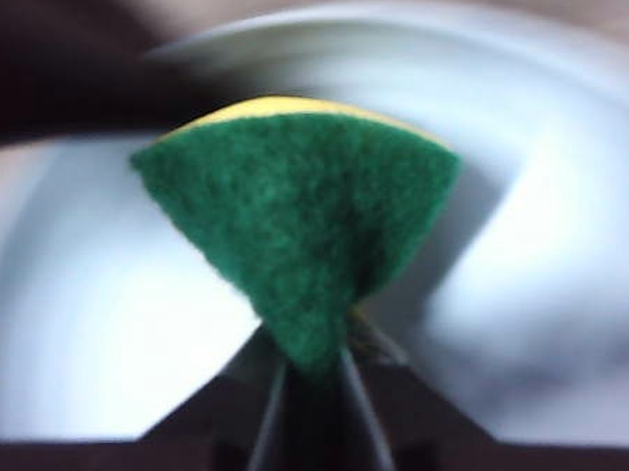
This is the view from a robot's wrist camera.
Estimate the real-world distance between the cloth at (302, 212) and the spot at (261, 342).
1.0 in
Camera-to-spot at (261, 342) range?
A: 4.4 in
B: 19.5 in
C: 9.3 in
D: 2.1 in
A
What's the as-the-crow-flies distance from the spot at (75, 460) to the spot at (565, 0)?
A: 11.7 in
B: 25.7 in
A
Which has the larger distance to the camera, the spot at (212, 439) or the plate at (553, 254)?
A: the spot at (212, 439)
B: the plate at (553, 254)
B
